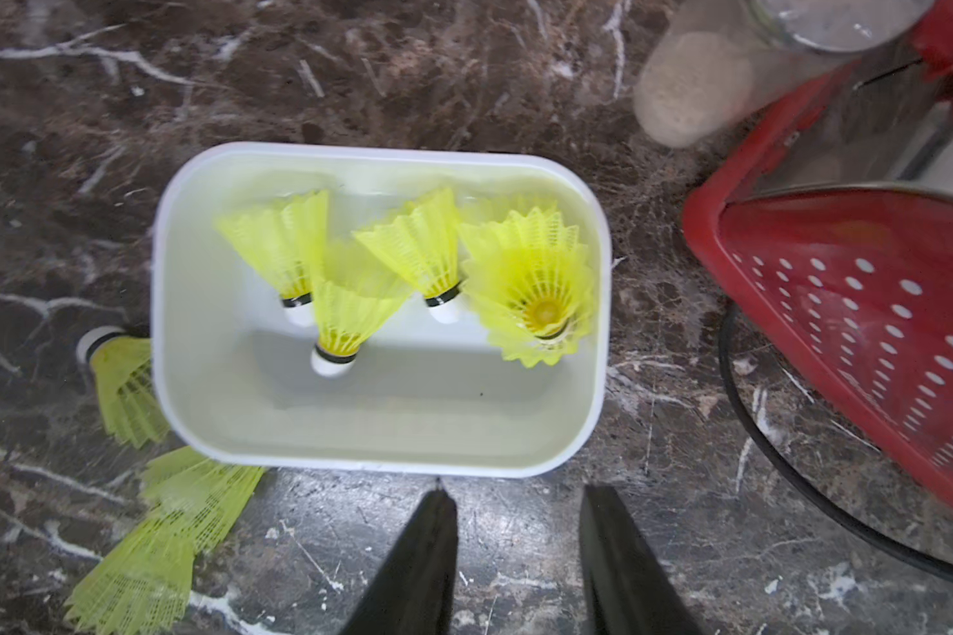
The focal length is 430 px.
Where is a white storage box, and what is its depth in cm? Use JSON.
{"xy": [437, 408], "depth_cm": 29.7}
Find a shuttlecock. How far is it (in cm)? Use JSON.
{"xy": [411, 242], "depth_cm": 24.5}
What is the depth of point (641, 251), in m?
0.298
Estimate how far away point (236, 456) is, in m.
0.237
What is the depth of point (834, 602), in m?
0.305
